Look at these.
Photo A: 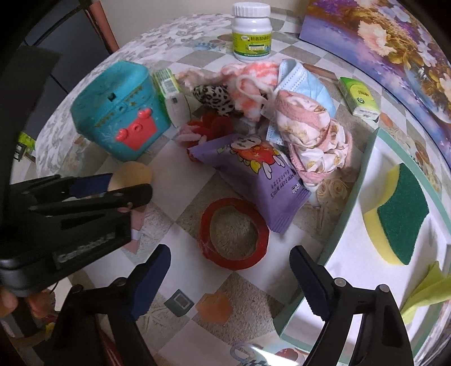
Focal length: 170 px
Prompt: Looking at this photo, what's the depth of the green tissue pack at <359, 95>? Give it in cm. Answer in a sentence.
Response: The camera is separated from the green tissue pack at <359, 95> by 15.0 cm.

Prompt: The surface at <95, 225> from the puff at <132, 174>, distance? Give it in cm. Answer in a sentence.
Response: The actual distance between the surface at <95, 225> and the puff at <132, 174> is close to 9.4 cm.

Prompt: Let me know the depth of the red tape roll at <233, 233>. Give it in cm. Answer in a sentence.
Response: The range from the camera to the red tape roll at <233, 233> is 14.4 cm.

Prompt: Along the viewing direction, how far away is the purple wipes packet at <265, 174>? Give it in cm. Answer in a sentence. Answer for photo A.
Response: Relative to the camera, the purple wipes packet at <265, 174> sits at a depth of 11.3 cm.

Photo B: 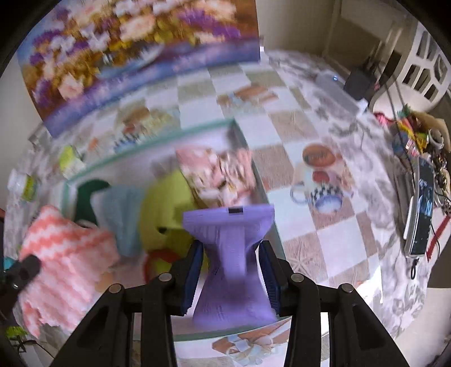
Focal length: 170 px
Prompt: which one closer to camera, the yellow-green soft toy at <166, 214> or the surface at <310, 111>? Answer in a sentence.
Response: Of the yellow-green soft toy at <166, 214> and the surface at <310, 111>, the shallower in depth is the yellow-green soft toy at <166, 214>.

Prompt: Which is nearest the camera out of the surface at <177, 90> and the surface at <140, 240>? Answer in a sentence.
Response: Between the surface at <177, 90> and the surface at <140, 240>, the one more in the foreground is the surface at <140, 240>.

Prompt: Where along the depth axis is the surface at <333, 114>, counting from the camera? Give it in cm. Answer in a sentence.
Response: The surface at <333, 114> appears at a camera distance of 24.1 cm.

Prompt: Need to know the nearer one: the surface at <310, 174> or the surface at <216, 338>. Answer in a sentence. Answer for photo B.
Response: Between the surface at <310, 174> and the surface at <216, 338>, the one closer to the camera is the surface at <216, 338>.

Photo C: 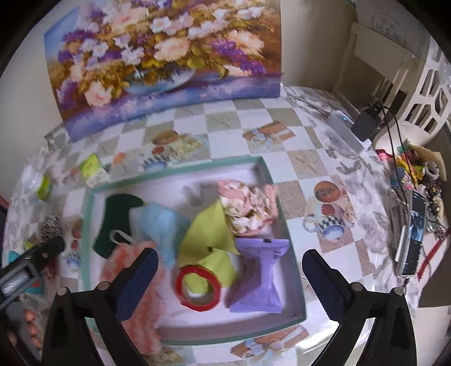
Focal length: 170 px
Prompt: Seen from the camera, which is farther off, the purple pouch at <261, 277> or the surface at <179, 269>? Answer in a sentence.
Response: Seen from the camera, of the purple pouch at <261, 277> and the surface at <179, 269> the further one is the surface at <179, 269>.

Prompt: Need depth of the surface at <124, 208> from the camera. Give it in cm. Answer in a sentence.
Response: From where the picture was taken, the surface at <124, 208> is about 21.1 cm away.

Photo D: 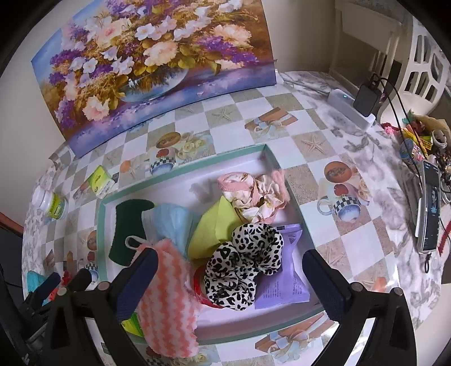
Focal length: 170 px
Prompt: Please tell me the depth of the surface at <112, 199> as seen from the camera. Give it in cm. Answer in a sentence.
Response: From the look of it, the surface at <112, 199> is 24.9 cm from the camera.

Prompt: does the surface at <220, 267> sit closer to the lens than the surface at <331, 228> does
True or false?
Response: True.

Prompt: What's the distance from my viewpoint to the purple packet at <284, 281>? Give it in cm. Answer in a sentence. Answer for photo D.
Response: Along the camera's viewing axis, the purple packet at <284, 281> is 15.5 cm out.

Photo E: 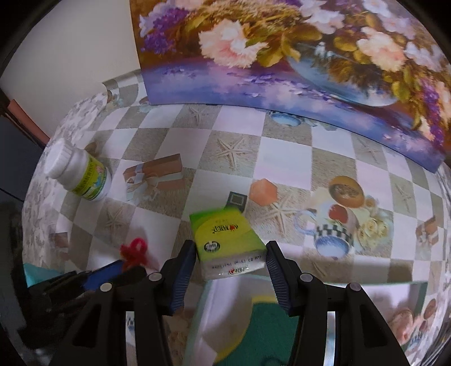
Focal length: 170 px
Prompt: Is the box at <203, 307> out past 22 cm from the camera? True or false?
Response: False.

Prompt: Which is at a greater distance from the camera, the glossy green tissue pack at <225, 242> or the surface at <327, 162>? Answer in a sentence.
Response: As for the glossy green tissue pack at <225, 242> and the surface at <327, 162>, the farther away is the surface at <327, 162>.

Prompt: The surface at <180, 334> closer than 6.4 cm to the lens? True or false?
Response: False.

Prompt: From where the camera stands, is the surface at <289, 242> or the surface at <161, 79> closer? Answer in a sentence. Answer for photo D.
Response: Looking at the surface at <289, 242> and the surface at <161, 79>, what sits nearer the lens is the surface at <289, 242>.

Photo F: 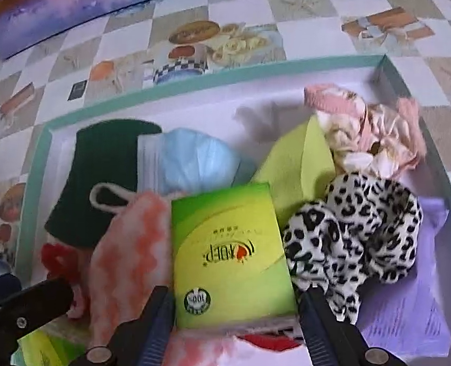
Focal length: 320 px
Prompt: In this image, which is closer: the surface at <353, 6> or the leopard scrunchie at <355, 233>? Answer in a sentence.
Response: Between the surface at <353, 6> and the leopard scrunchie at <355, 233>, the one that comes first in depth is the leopard scrunchie at <355, 233>.

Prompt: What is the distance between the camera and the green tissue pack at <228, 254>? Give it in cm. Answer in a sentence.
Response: Measured from the camera, the green tissue pack at <228, 254> is 12.9 cm away.

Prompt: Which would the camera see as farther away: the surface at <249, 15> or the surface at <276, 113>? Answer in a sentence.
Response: Between the surface at <249, 15> and the surface at <276, 113>, the one lying at greater depth is the surface at <249, 15>.

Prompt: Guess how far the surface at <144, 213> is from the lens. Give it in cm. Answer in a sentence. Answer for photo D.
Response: The estimated depth of the surface at <144, 213> from the camera is 20.3 cm.

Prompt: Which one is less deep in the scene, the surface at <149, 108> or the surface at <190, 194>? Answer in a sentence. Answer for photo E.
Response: Weighing the surface at <149, 108> against the surface at <190, 194> for camera distance, the nearer is the surface at <190, 194>.

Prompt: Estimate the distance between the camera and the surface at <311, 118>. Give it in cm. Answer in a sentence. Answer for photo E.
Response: The camera sees the surface at <311, 118> at a depth of 21.0 cm.

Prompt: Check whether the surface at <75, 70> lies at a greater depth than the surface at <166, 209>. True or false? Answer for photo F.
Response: True.

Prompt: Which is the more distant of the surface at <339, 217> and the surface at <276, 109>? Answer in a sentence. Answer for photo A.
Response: Seen from the camera, of the surface at <339, 217> and the surface at <276, 109> the further one is the surface at <339, 217>.

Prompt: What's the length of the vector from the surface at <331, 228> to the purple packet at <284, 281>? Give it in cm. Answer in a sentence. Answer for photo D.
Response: The distance from the surface at <331, 228> to the purple packet at <284, 281> is 10.6 cm.

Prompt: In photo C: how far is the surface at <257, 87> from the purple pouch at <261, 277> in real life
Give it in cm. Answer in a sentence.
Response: A straight line from the purple pouch at <261, 277> to the surface at <257, 87> would be 38.9 cm long.

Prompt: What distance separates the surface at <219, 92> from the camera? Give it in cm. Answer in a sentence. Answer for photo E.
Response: The distance from the camera to the surface at <219, 92> is 21.7 cm.

